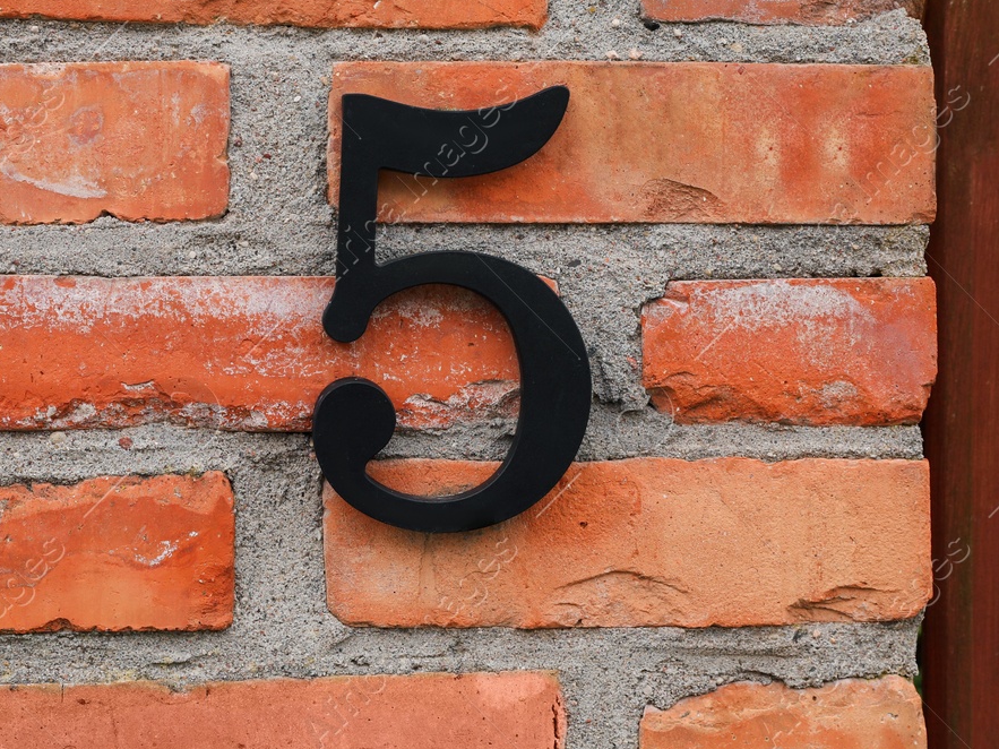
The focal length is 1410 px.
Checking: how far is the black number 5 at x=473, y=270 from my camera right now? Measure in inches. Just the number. 22.6
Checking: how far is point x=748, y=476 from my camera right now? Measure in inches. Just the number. 23.6
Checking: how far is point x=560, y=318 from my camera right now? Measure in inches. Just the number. 22.8
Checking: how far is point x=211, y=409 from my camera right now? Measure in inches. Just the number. 23.0
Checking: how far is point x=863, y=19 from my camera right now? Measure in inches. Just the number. 23.9
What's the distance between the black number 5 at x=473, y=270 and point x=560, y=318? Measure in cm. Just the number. 4.1
